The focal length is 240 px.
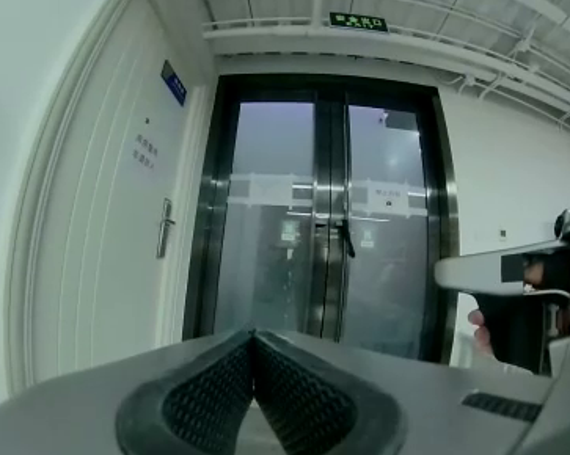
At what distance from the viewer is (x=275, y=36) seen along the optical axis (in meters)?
1.414

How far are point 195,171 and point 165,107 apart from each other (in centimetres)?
46.9

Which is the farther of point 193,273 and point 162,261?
point 193,273

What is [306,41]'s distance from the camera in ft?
4.749

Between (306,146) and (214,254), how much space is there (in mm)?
1072

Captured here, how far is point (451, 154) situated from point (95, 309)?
2355 mm

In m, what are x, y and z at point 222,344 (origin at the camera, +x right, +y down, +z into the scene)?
(-0.025, 0.049, 0.090)

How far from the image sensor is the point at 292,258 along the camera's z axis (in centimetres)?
164.2

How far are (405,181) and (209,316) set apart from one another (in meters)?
1.755

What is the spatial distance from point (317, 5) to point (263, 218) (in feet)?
4.753

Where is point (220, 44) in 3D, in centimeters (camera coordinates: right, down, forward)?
(-44.5, -139.9, 146.8)

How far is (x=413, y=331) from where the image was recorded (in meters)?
1.559

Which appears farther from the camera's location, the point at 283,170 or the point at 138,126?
the point at 283,170

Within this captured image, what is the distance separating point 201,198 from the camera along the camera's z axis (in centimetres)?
160.3

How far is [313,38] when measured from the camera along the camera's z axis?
141.6 centimetres

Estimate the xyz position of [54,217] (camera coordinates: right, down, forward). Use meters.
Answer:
(-0.666, -0.023, 0.495)

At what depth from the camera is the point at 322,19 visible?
1.273 meters

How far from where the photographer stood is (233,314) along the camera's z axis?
159.5 centimetres

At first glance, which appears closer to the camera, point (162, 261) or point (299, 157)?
point (162, 261)

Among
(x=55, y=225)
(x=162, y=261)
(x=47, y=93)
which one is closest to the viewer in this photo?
(x=47, y=93)

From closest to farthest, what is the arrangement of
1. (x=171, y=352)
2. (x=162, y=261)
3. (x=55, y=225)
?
(x=171, y=352) → (x=55, y=225) → (x=162, y=261)

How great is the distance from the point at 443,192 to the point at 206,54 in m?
2.025

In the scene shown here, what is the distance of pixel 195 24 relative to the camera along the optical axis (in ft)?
3.765
